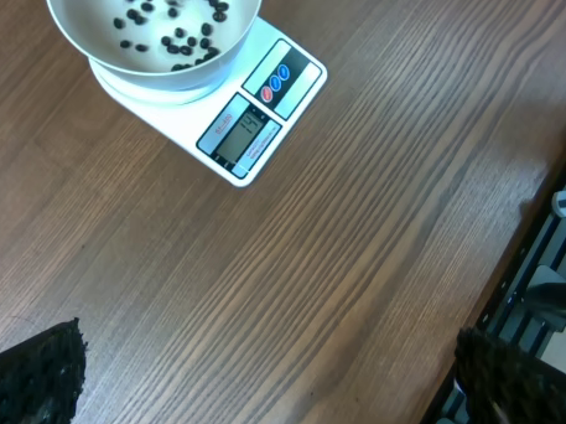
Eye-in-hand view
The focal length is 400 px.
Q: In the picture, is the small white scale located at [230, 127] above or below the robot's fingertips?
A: above
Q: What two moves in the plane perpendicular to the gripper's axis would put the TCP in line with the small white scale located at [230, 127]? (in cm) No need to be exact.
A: left: 5; down: 3
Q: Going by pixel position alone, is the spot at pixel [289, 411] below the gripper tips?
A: yes
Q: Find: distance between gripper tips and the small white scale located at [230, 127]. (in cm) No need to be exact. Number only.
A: 31
